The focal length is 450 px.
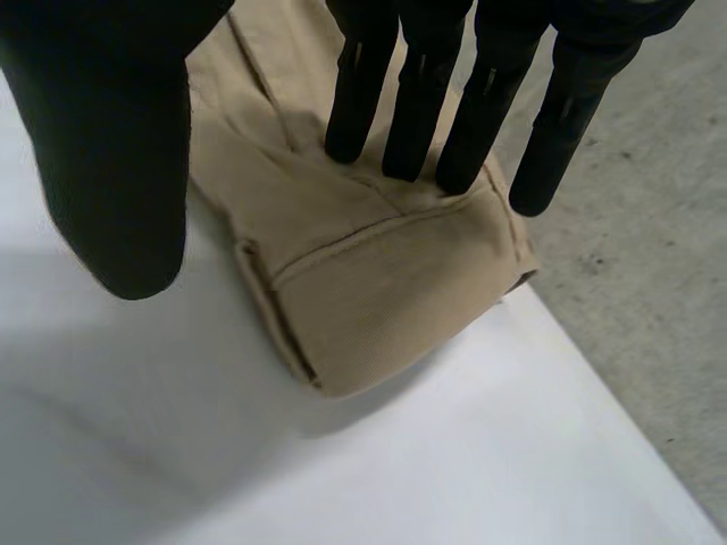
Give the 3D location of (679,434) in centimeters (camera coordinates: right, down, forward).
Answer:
(33.1, 17.1, 45.7)

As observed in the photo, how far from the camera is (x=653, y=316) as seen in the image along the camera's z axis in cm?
46.9

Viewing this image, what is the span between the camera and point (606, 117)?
495mm

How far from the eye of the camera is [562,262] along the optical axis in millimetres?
520

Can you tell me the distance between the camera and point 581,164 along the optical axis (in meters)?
0.509

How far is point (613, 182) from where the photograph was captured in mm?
490

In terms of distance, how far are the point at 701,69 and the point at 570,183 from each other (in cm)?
15.8

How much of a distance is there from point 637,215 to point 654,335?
12.9 centimetres

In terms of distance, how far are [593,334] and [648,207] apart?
14.9 cm

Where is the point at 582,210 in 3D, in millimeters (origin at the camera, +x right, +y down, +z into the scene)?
(254, -66, 508)

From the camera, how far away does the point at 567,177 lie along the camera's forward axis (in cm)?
51.8

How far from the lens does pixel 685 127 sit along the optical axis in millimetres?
452

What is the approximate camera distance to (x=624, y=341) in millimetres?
485

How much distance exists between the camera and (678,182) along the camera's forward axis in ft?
1.494

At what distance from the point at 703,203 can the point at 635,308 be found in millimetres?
123

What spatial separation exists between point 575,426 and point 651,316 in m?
0.178

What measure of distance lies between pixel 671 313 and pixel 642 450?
0.141m

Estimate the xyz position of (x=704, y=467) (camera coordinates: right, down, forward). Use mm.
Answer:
(347, 200, 446)
